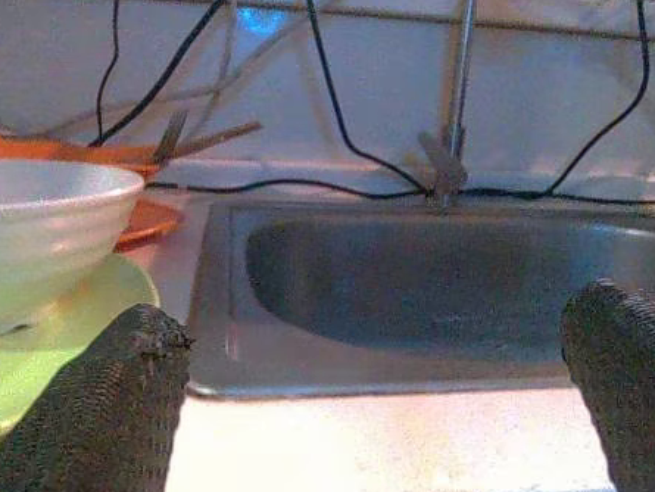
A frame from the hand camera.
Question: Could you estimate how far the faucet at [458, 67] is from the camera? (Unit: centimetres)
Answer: 63 cm

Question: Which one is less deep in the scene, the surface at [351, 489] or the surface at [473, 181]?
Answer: the surface at [351, 489]

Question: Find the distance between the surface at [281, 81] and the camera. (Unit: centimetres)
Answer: 64 cm

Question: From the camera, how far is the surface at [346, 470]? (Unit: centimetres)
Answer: 19 cm

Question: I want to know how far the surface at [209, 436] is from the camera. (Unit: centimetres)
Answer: 21 cm

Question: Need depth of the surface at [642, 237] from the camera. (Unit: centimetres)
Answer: 62 cm

